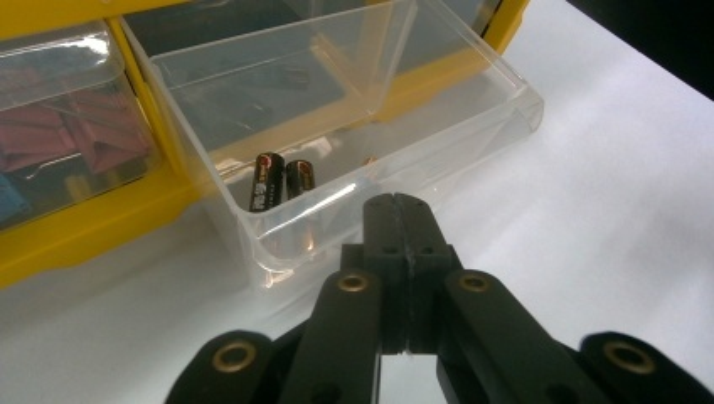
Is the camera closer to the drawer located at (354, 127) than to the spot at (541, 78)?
Yes.
